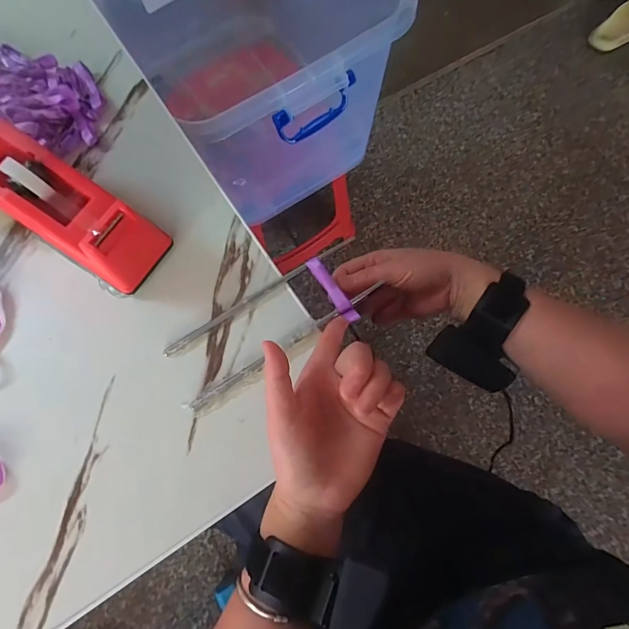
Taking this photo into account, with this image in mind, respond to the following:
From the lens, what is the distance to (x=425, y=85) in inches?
48.43

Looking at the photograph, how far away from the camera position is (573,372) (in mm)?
312

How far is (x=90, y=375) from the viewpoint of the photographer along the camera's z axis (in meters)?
0.328

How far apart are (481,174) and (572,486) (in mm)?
830

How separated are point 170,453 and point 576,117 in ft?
4.525

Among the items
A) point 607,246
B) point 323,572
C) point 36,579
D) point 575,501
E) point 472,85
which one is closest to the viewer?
point 323,572

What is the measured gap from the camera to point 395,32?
1.572 ft

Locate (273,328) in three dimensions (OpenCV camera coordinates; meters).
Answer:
(-0.033, 0.011, 0.332)

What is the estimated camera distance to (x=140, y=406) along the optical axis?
318 millimetres

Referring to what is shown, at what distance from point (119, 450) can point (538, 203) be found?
118.4 centimetres

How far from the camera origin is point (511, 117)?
1178 mm

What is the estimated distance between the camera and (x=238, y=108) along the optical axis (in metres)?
0.441

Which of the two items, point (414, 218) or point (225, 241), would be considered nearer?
point (225, 241)

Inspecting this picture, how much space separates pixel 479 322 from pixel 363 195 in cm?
86.8

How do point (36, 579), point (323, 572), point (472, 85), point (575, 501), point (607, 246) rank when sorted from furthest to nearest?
point (472, 85) → point (607, 246) → point (575, 501) → point (36, 579) → point (323, 572)

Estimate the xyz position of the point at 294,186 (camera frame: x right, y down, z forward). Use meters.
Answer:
(-0.035, -0.220, 0.694)

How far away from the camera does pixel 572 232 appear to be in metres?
1.089

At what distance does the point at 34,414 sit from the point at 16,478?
1.88 inches

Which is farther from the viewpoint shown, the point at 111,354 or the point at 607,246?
the point at 607,246

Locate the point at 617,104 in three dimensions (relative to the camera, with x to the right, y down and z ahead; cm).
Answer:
(86.8, -60.2, 115.6)

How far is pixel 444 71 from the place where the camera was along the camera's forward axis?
48.53 inches

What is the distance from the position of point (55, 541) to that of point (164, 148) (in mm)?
341

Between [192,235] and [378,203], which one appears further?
[378,203]
